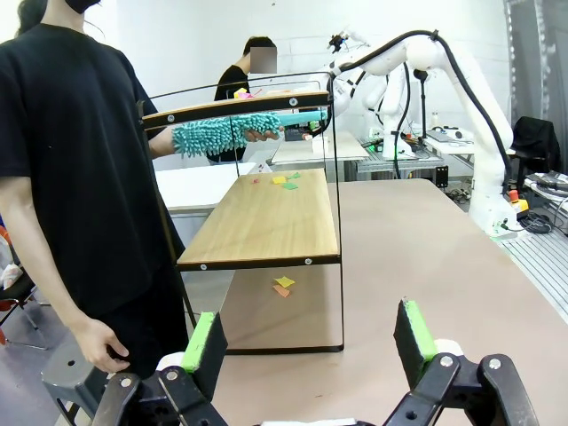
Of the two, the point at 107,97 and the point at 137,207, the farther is the point at 137,207.
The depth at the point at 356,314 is 0.496 metres.
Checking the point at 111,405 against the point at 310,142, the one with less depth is the point at 111,405.
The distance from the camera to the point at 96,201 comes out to 0.485 metres.
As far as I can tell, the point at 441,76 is 3.139 metres from the camera.
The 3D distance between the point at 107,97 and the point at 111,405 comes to 0.602 metres.
